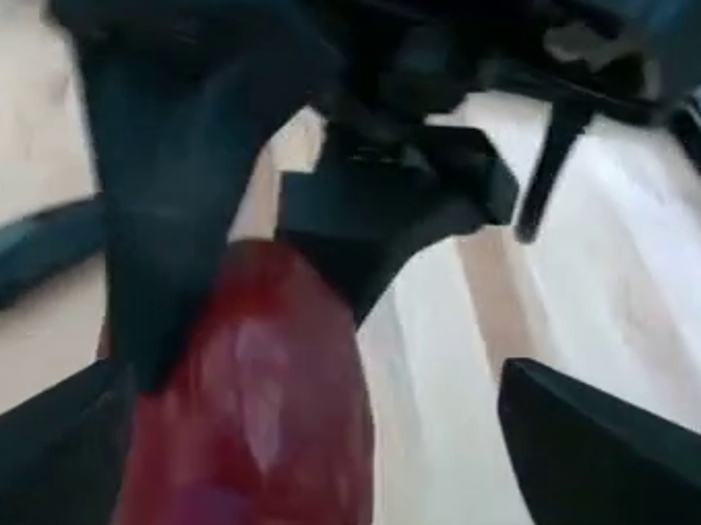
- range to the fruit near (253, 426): 11.7 centimeters
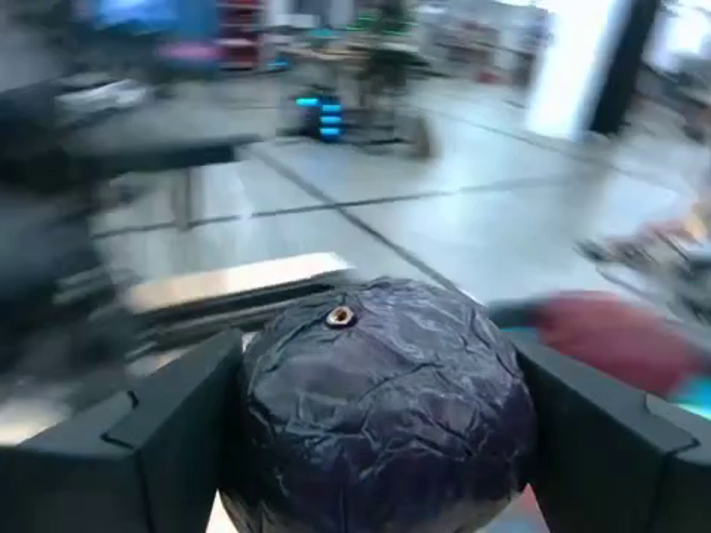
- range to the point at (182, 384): 7.6 centimeters
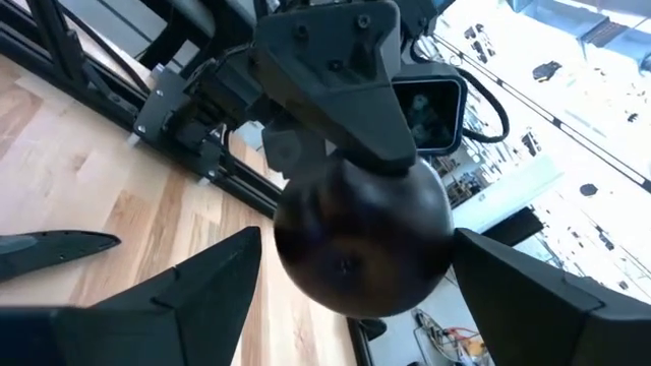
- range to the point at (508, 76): 457.6 centimeters
